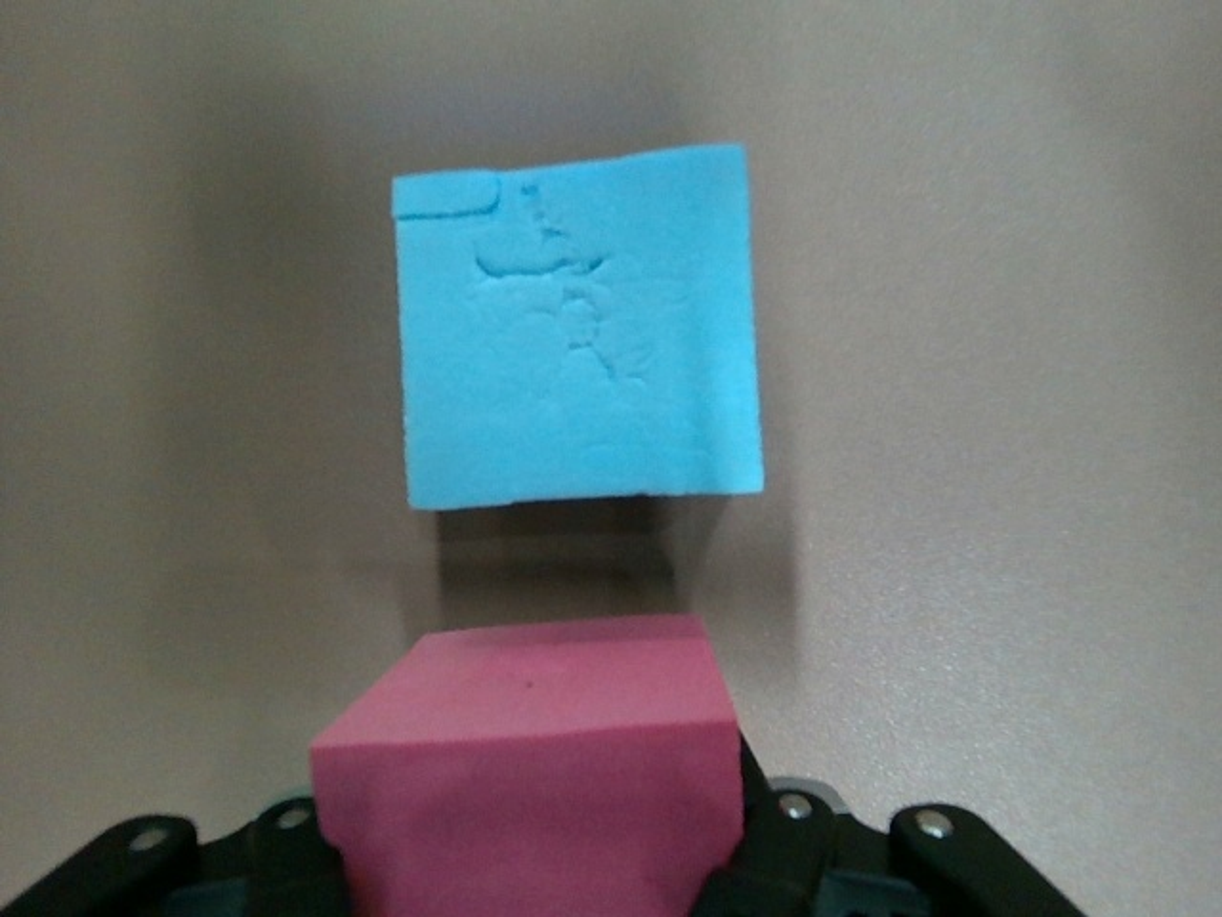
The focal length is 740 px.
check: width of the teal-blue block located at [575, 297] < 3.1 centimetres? no
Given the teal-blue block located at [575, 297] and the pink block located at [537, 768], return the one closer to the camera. the pink block
